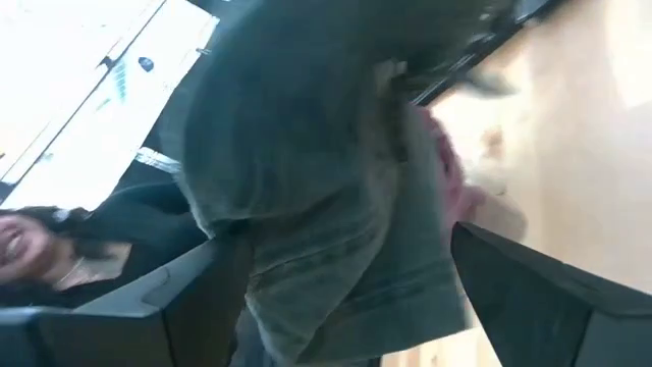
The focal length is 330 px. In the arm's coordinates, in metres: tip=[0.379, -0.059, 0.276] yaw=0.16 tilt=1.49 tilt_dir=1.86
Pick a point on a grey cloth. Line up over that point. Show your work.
Grey cloth: at (297, 141)
Going straight down, the gripper lands at: (356, 241)
Error right in the image ≈ 0.018 m (as if seen from straight overhead; perspective puts the point's pixel left of the landing spot)
Error up in the image ≈ 0.001 m
Image right, in the arm's axes = (cos(yaw), sin(yaw)) = (cos(0.16), sin(0.16)) = (0.987, 0.159)
Image up, in the arm's axes = (-sin(yaw), cos(yaw)) = (-0.159, 0.987)
Move = error right × image right + error up × image up = 0.018 × (0.987, 0.159) + 0.001 × (-0.159, 0.987) = (0.018, 0.004) m
Target = tip + move = (0.379, -0.059) + (0.018, 0.004) = (0.397, -0.055) m
Length of the move = √(0.018² + 0.004²) = 0.018 m
Already lined up (within 0.02 m)? 0.018 < 0.02, so yes
